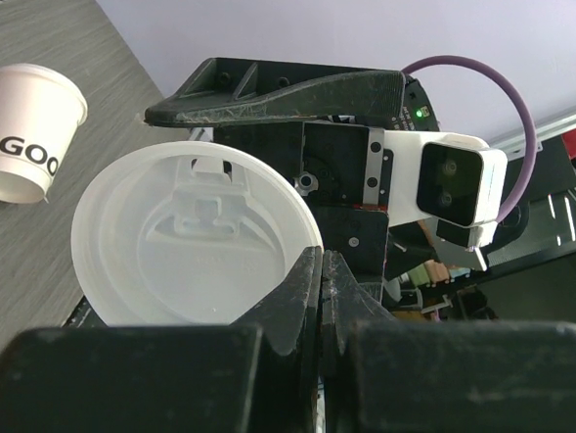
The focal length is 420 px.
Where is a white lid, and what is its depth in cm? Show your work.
Pixel: (193, 234)
Edge pixels: (71, 236), (317, 228)
Apparent size = sqrt((317 - 71)^2 + (236 - 228)^2) = 246 px
True size: about 8.7 cm
Distance from the camera = focal length * true size / apparent size = 420 * 8.7 / 246 = 14.9 cm
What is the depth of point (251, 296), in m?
0.17
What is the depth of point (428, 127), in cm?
29.5
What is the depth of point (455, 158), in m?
0.23
